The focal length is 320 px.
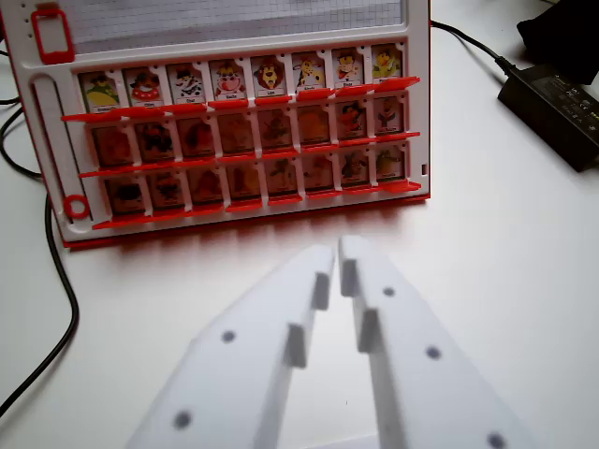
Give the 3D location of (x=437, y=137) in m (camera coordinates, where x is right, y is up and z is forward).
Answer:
(0.137, 0.080, 0.332)

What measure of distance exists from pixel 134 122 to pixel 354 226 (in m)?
0.192

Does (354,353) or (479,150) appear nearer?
(354,353)

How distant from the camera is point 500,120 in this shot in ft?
1.124

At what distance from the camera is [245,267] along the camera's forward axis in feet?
0.848

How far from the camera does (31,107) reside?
0.757 feet

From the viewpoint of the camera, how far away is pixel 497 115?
0.347m

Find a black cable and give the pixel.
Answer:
(64,282)

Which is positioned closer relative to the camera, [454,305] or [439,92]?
[454,305]

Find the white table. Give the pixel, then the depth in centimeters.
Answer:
(505,271), 25.5 centimeters

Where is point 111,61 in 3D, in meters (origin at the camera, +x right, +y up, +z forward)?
(-0.135, 0.109, 0.230)

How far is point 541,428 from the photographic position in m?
0.198

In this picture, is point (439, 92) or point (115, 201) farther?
point (439, 92)

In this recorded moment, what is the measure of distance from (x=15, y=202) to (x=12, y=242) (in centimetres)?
4.4

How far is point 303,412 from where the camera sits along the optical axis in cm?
20.5

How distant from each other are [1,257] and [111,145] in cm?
13.3

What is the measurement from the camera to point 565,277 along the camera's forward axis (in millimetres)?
252

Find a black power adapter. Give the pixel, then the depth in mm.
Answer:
(554,101), 314 mm

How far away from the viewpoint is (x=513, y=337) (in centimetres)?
22.9

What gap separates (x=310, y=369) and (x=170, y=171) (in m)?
0.181
